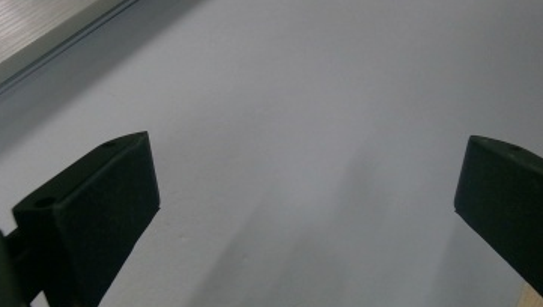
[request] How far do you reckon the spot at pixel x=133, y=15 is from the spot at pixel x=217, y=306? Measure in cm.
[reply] about 19.5 centimetres
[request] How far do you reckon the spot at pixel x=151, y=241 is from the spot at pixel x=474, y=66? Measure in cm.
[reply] about 19.3 centimetres
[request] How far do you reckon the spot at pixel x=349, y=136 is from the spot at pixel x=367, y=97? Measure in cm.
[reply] about 2.8 centimetres
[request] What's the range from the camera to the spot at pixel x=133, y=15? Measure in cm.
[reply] about 22.2 centimetres
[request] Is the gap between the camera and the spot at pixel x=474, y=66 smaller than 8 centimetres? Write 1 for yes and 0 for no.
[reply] 0
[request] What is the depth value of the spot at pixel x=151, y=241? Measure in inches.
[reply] about 5.4 inches
